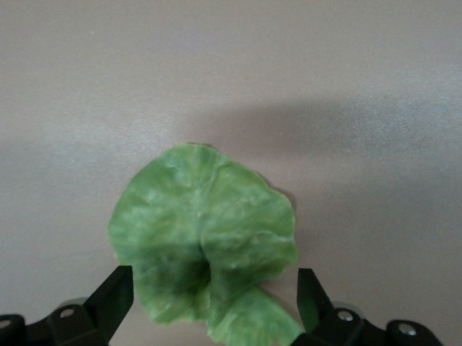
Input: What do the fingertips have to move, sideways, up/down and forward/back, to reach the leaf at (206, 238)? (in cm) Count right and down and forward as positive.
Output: [-0.5, -2.7, -0.2]
